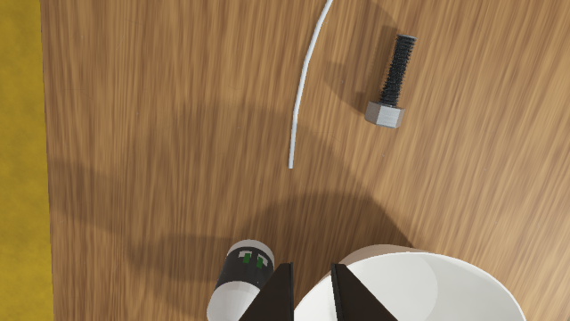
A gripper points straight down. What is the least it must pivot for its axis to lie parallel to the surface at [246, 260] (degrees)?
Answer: 0°
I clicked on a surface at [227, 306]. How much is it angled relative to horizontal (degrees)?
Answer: 59°
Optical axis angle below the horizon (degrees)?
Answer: 72°
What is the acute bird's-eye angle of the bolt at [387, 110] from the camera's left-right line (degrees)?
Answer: 79°
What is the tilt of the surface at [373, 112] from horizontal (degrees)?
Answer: 60°
